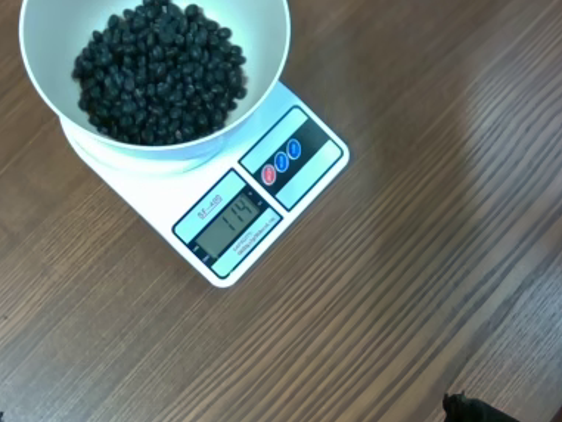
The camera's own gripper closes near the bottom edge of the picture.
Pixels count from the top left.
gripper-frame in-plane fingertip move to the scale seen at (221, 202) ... 7 mm left / 56 mm down
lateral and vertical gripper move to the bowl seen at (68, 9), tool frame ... 111 mm left / 76 mm up
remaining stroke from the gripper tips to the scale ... 268 mm
